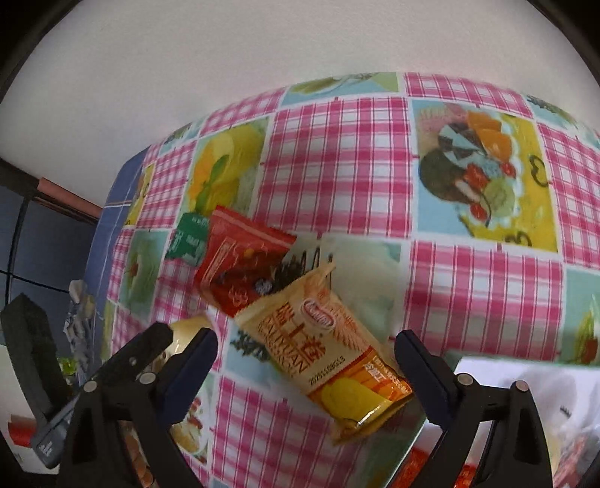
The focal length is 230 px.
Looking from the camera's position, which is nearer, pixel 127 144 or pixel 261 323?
pixel 261 323

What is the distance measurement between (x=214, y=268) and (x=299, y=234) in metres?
0.067

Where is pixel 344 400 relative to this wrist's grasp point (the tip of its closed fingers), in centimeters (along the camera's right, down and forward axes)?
(1.8, 2.7, -3.5)

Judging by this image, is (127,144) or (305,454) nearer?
(305,454)

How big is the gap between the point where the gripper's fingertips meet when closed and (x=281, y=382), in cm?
5.1

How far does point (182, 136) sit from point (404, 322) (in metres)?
0.368

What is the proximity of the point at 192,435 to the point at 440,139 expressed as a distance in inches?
13.22

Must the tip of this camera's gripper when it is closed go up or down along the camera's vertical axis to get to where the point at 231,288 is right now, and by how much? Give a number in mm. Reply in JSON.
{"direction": "up", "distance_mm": 22}

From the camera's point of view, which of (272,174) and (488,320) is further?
(272,174)

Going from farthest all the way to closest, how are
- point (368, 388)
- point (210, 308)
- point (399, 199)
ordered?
point (210, 308)
point (399, 199)
point (368, 388)

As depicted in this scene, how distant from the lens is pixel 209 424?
160mm

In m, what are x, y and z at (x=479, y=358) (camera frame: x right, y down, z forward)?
(0.086, 0.046, 0.081)

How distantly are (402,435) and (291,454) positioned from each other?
8.1 cm

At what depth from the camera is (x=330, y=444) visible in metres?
0.120

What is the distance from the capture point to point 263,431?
0.140 m

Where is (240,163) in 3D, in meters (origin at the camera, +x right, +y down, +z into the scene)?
(-0.061, -0.098, 0.204)

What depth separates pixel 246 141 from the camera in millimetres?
206

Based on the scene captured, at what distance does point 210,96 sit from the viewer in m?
0.228

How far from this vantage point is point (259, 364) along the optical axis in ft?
0.508

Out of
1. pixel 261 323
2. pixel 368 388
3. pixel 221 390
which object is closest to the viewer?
pixel 368 388

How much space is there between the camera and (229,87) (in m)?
0.212

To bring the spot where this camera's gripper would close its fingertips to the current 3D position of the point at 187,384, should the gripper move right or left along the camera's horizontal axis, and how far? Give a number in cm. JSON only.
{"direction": "left", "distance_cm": 4.6}

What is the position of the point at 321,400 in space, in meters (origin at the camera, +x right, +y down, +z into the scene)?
(0.009, 0.066, 0.098)

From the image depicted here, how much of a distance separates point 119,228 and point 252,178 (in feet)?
1.076

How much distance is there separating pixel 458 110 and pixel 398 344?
178 mm

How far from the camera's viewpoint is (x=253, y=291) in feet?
0.459

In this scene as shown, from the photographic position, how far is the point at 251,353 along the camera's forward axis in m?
0.160
